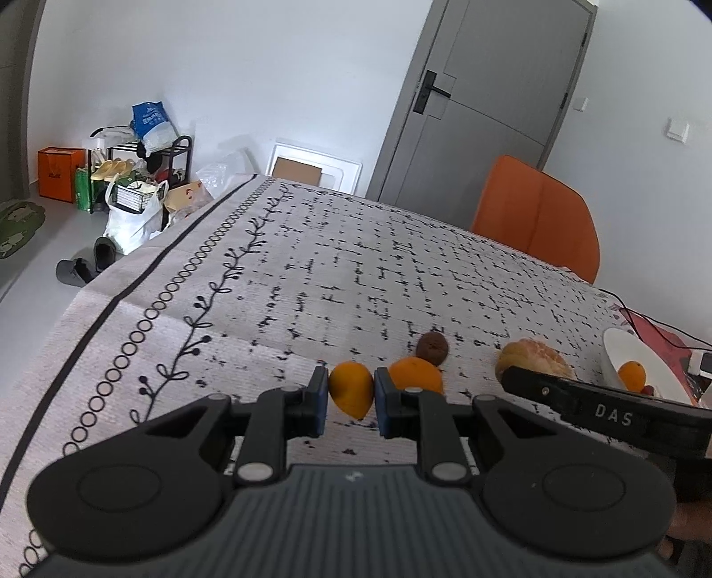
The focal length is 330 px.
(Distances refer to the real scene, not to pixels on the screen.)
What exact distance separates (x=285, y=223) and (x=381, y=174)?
4.616ft

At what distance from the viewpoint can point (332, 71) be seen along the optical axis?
4.410 feet

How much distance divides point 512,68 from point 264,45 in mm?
1269

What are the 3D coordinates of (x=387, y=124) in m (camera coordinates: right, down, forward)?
(0.173, -0.868, 1.500)

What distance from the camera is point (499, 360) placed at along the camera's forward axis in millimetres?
262

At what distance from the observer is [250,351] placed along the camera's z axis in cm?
20.0

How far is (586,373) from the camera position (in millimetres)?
292

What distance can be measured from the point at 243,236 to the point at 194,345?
0.154 m

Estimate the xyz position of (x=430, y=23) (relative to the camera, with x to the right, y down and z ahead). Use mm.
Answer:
(375, -1324, 1160)

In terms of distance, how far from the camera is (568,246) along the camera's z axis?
801 mm

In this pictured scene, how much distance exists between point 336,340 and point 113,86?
216.3cm

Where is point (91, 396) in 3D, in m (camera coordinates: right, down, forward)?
(-0.144, 0.055, 0.133)

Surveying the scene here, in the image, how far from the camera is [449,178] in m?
1.634

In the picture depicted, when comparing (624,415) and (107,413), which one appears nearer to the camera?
(624,415)

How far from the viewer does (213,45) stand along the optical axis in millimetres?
1226

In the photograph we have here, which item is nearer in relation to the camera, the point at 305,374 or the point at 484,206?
the point at 305,374

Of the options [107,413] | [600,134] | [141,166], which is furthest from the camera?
[141,166]

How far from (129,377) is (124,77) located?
209.3cm

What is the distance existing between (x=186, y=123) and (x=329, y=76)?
2.670 ft

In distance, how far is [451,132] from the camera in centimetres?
149.1

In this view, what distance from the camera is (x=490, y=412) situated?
8.5 cm

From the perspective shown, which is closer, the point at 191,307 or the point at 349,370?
the point at 349,370

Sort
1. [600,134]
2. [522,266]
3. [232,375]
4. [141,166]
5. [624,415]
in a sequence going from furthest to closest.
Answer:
[141,166], [600,134], [522,266], [232,375], [624,415]
